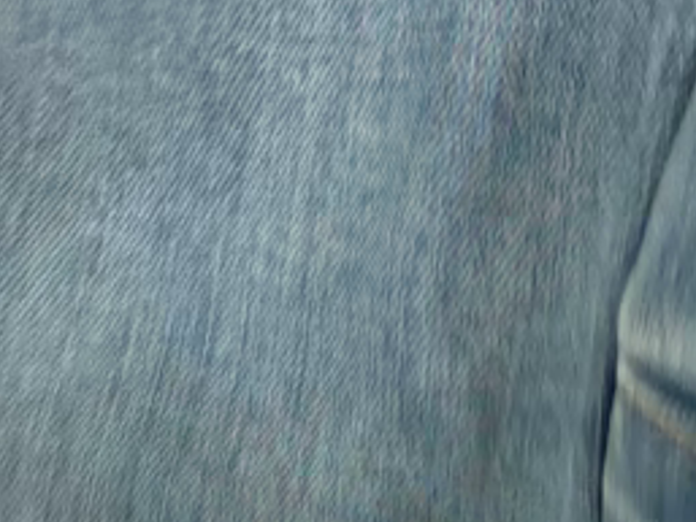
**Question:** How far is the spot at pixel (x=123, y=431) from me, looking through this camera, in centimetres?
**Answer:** 19.1

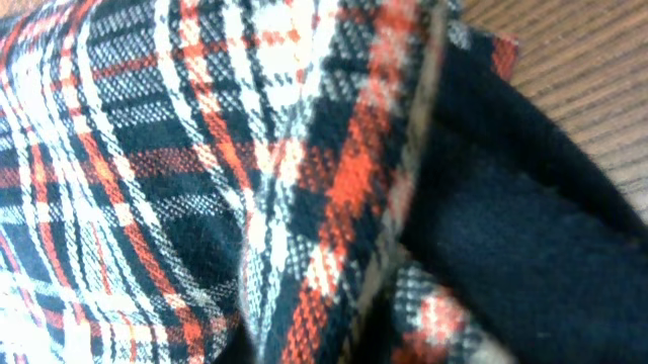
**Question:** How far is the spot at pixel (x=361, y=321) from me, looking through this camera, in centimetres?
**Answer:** 5.9

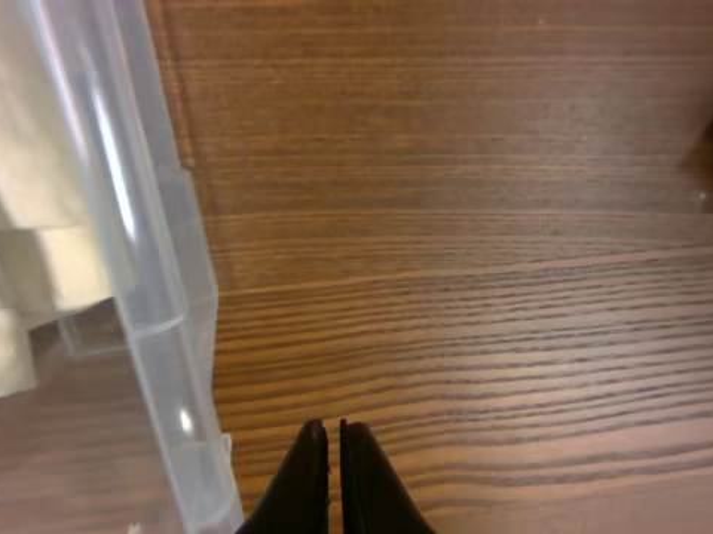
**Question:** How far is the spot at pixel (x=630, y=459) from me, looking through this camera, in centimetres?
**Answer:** 28.6

